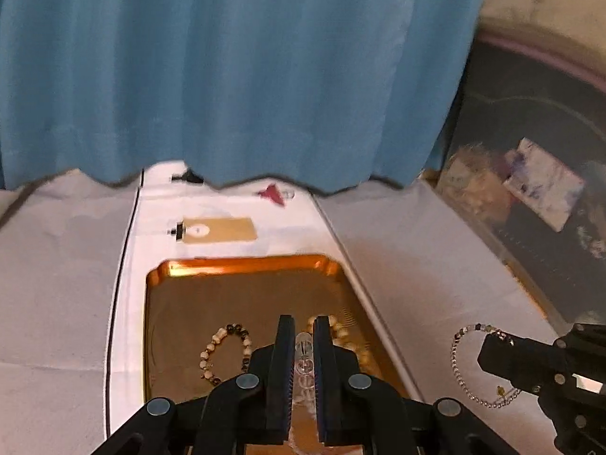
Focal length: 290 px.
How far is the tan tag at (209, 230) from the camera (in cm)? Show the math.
Physical size ≈ 13.3 cm
Endpoints: (168, 232), (255, 228)
Size in pixels = √((255 − 168)² + (232 − 228)²) = 87 px
Depth = focal length × physical size ÷ size in pixels = 290 × 13.3 ÷ 87 = 44.3 cm
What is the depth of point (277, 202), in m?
0.508
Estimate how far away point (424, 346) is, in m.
0.330
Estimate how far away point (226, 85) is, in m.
0.370
